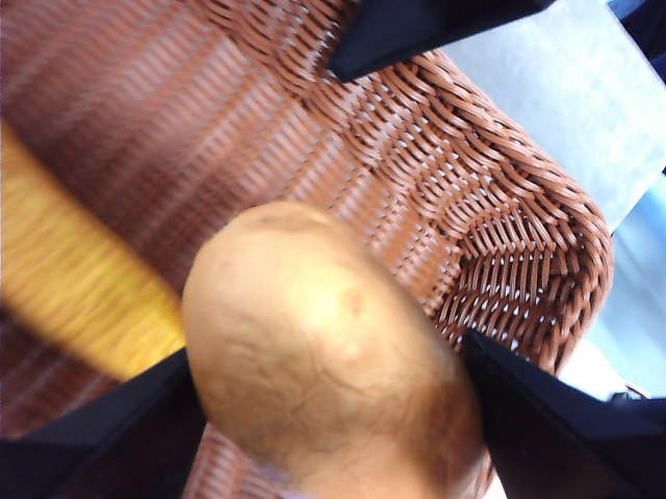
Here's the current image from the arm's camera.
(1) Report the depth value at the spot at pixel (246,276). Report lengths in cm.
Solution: 8.8 cm.
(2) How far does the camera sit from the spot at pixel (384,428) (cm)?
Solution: 9.0 cm.
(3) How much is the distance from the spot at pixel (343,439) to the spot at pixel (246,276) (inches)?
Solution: 1.4 in.
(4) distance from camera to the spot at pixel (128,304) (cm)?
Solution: 20.8 cm.
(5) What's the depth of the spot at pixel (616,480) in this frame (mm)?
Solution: 68 mm.
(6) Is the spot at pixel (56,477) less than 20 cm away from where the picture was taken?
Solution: Yep.
